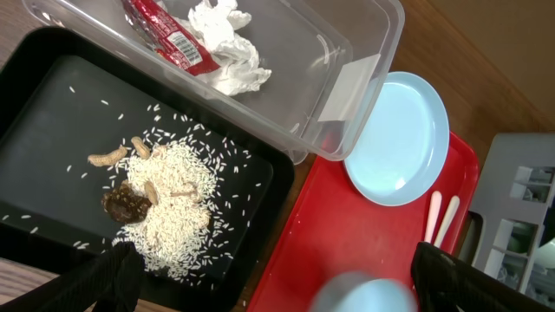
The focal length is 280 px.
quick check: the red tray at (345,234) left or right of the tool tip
It's right for the red tray at (345,234).

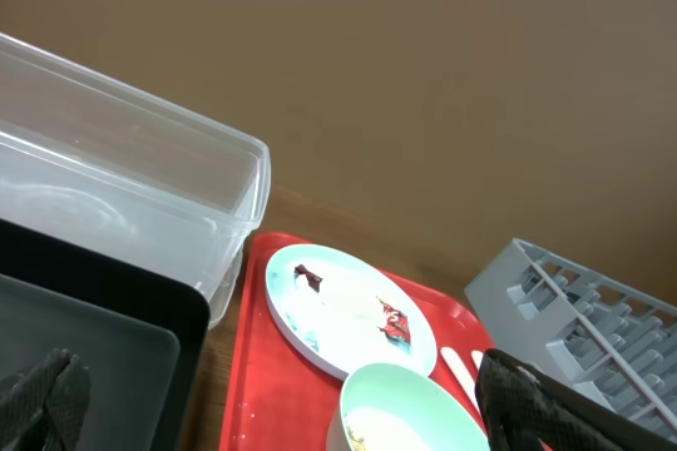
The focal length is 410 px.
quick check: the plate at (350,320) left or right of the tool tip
It's right for the plate at (350,320).

